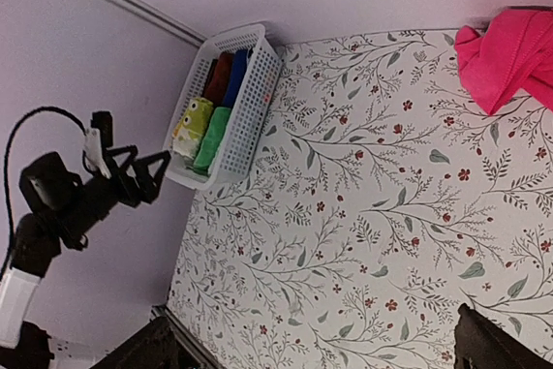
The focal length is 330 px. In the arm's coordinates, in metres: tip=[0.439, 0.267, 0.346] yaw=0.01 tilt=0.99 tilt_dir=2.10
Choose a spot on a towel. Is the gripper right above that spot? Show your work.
Towel: pixel (552, 53)
Going straight down, the gripper lands at: (486, 286)
Gap right in the picture ≈ 0.155 m
Gap up in the picture ≈ 0.259 m
Picture right, in the arm's axes = (cos(yaw), sin(yaw)) = (cos(0.01), sin(0.01)) = (1.000, 0.010)
Picture up, in the arm's axes = (-sin(yaw), cos(yaw)) = (-0.010, 1.000)
Move = gap right × picture right + gap up × picture up = 0.155 × (1.000, 0.010) + 0.259 × (-0.010, 1.000) = (0.152, 0.261) m
Target = tip + move = (0.439, 0.267) + (0.152, 0.261) = (0.591, 0.528) m
Length of the move = √(0.152² + 0.261²) = 0.302 m
Lined up (within 0.02 m)? 0.302 ≥ 0.02, so no
